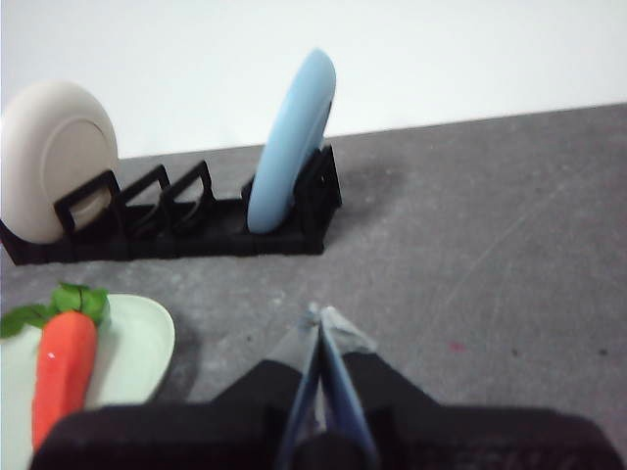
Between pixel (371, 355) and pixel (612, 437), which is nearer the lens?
pixel (371, 355)
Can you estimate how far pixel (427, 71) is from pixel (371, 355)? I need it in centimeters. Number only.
70.0
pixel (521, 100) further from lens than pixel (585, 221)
Yep
